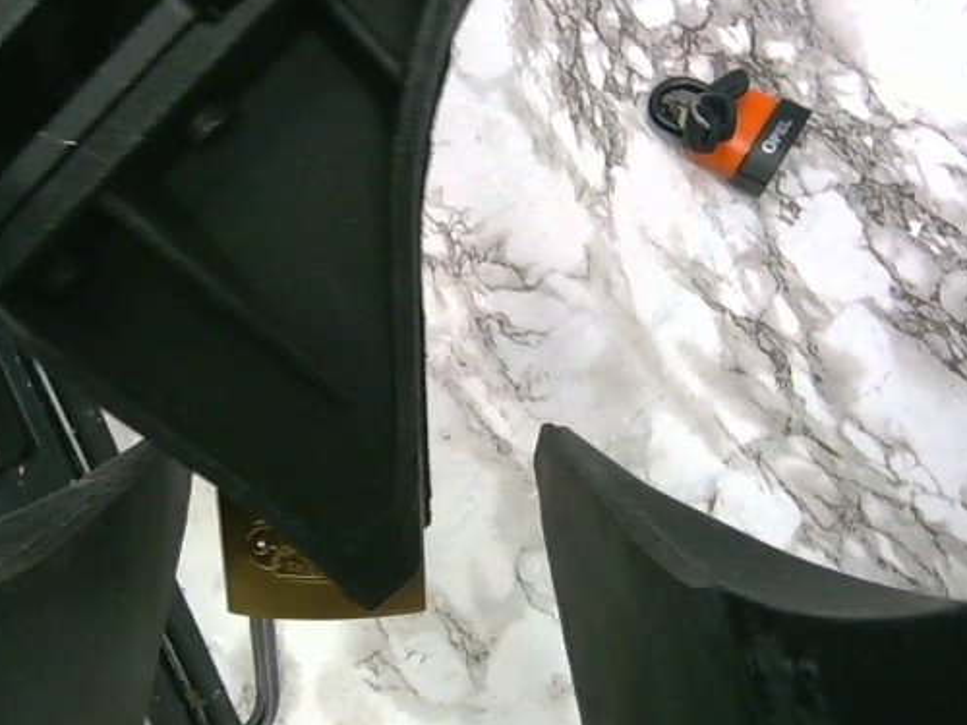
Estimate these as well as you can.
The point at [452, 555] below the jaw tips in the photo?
Yes
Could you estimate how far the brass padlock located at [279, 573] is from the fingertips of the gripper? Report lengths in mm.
Roughly 29mm
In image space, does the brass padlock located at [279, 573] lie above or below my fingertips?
Below
